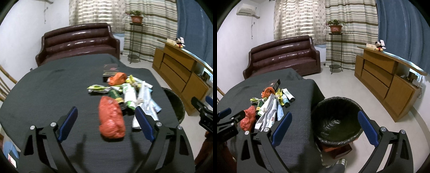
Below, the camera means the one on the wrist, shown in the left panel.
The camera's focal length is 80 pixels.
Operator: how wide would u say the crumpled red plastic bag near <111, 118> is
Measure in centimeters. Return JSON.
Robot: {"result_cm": 3.9}
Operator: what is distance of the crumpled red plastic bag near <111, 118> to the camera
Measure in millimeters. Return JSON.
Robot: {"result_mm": 118}
